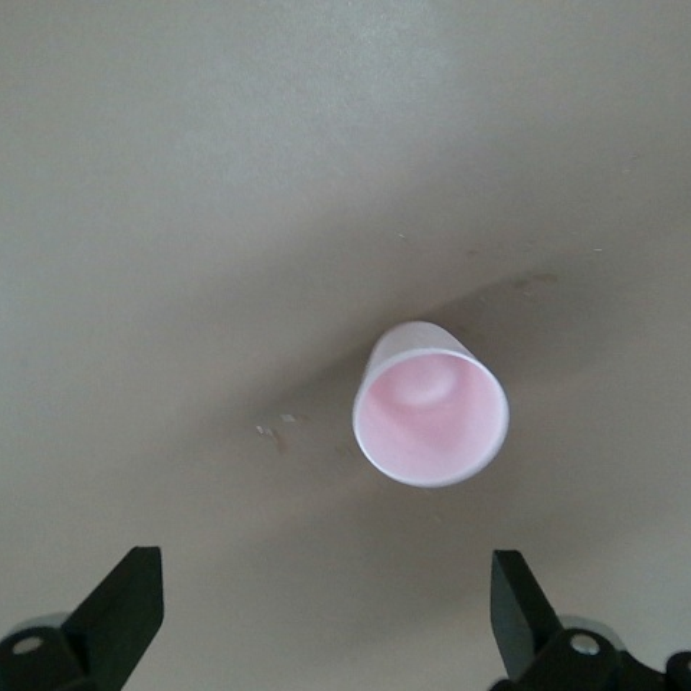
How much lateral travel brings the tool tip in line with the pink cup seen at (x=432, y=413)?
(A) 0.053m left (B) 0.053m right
(B)
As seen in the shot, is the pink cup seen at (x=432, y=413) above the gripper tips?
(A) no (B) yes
(B)
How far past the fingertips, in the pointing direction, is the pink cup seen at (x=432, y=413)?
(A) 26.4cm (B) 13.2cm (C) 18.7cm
(C)
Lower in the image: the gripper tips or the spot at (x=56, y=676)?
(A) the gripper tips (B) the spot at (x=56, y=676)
(B)
